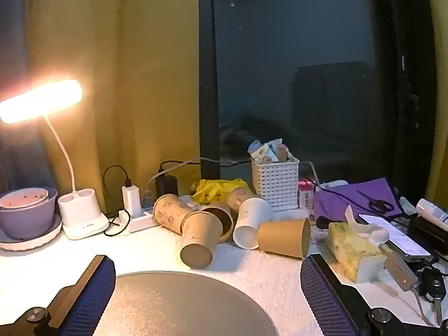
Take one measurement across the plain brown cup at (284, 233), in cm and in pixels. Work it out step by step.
True span ≈ 6.0 cm
Opposite edges: (284, 219), (284, 256)
Apparent span = 256 - 219 = 37 px
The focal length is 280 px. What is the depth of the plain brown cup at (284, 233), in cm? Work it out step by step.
Depth = focal length × true span / apparent span = 280 × 6.0 / 37 = 45.4 cm
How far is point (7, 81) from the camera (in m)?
0.466
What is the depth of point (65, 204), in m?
0.551
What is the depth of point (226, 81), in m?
0.761
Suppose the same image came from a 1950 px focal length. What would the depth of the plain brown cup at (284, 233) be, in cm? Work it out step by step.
Depth = focal length × true span / apparent span = 1950 × 6.0 / 37 = 316.2 cm
